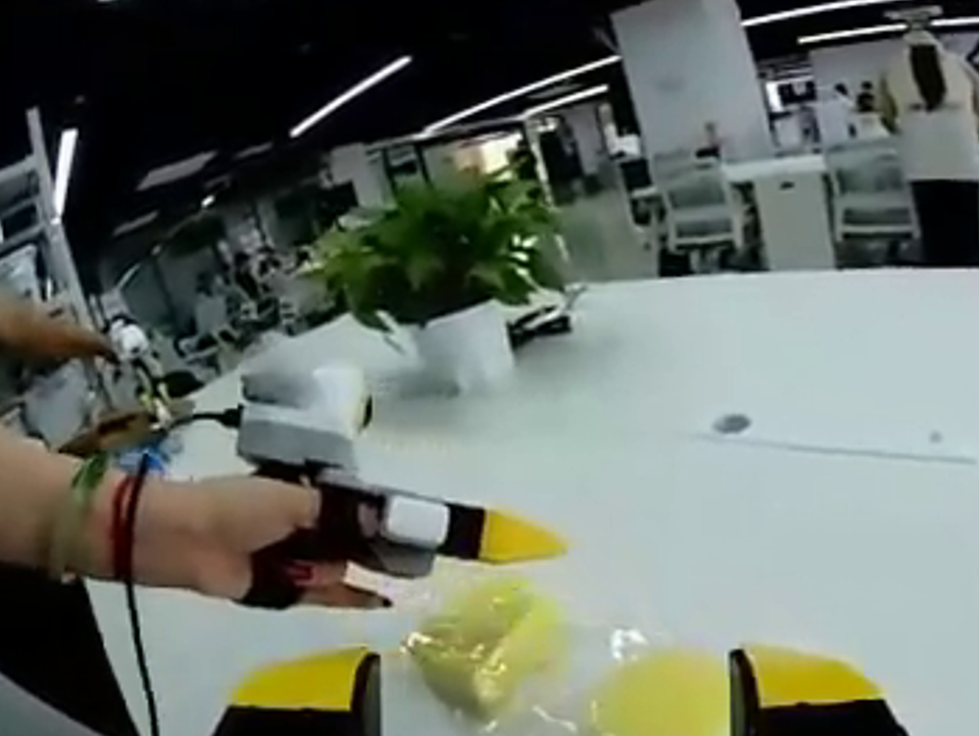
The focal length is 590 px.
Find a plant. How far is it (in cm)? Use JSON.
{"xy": [454, 247], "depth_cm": 80.1}
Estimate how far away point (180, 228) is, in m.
5.086
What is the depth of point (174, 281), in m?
5.145
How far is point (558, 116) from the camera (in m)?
5.524
